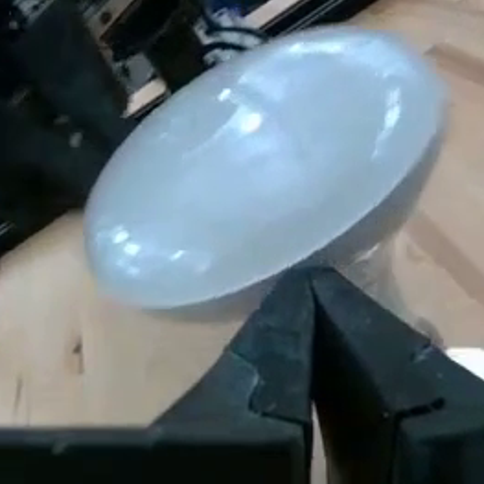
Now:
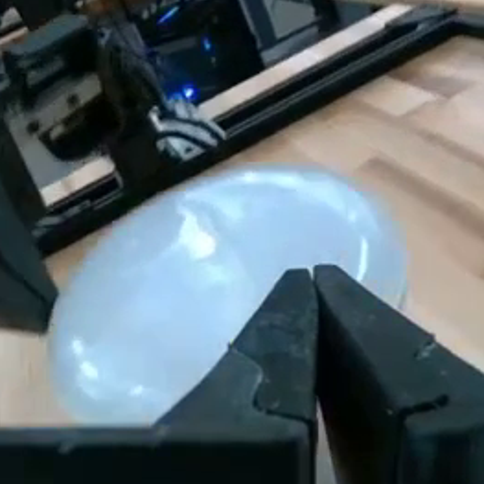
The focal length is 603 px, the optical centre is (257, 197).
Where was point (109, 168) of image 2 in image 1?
[161, 90]
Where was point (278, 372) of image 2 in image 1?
on the gripper
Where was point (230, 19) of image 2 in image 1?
out of view
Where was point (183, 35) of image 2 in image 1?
out of view
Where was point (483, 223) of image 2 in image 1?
out of view
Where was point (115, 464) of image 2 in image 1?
on the gripper
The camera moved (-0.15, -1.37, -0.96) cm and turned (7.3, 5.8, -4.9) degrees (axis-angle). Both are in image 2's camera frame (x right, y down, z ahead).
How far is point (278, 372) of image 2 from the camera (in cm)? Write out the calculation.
In image 1: it moves with the camera, so can't triangulate
Depth by eye: about 6.7 cm
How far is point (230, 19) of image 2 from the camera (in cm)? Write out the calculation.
In image 1: out of view, so can't triangulate
Depth by eye: about 265.0 cm
